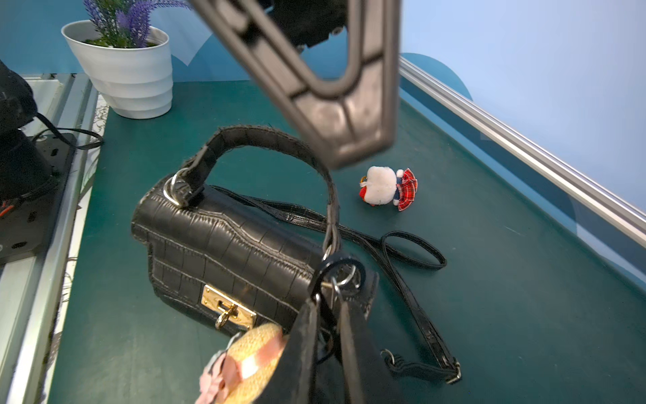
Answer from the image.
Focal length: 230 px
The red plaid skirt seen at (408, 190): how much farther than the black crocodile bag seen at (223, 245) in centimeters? 22
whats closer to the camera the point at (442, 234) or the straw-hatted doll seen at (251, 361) straw-hatted doll seen at (251, 361)
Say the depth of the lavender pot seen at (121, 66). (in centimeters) 35
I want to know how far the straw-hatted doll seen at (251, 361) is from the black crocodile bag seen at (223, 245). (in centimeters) 7
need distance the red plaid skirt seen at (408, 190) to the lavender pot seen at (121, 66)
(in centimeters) 49
